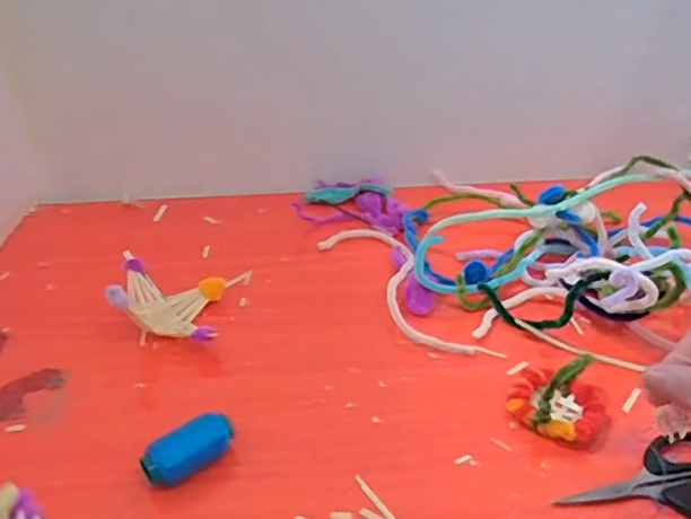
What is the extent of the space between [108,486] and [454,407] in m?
0.225

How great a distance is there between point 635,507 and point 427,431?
5.02 inches

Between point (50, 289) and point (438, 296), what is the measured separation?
32.9cm

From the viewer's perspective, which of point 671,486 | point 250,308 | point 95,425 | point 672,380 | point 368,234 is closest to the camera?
point 672,380

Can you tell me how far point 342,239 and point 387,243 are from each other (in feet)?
0.140

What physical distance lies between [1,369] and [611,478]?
0.425 meters

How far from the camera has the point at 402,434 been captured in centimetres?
41.6

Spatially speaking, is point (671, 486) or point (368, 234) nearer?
point (671, 486)

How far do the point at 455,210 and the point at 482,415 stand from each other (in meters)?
0.254

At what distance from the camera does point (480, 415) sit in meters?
0.430

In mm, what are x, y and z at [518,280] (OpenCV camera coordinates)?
(148, 18, 548)

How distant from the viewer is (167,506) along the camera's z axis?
375 mm

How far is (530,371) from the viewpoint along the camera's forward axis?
0.446 m

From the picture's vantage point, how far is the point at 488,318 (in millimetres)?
505

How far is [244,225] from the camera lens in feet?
2.071

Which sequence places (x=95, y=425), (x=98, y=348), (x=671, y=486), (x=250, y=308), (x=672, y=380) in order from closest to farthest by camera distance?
(x=672, y=380)
(x=671, y=486)
(x=95, y=425)
(x=98, y=348)
(x=250, y=308)

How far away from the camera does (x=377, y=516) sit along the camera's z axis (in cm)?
36.7

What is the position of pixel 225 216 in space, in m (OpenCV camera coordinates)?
(-0.121, -0.044, 0.645)

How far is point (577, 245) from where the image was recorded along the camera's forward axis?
0.580 metres

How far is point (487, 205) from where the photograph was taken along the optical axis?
0.619m

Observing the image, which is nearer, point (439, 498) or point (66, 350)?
point (439, 498)

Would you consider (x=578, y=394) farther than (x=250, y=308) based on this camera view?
No

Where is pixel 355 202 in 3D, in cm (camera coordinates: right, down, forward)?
(1.0, -5.9, 65.9)
